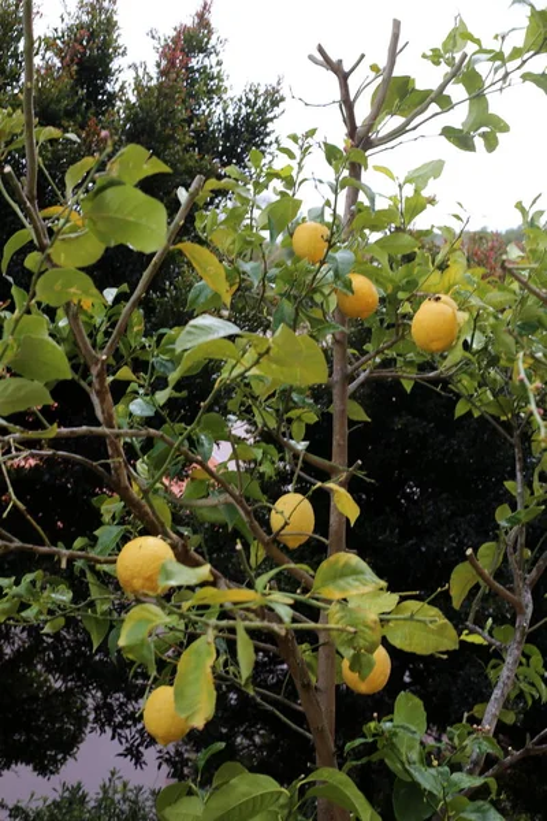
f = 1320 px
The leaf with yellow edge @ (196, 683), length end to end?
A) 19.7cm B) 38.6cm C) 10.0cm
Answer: C)
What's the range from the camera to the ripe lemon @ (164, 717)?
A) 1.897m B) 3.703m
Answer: A)
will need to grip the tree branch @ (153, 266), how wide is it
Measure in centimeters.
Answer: 1.3cm
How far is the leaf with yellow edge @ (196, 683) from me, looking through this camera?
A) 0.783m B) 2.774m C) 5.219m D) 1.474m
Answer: D)
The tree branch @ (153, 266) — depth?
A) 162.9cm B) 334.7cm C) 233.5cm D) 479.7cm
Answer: A)
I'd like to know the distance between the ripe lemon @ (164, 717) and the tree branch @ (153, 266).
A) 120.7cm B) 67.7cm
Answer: B)
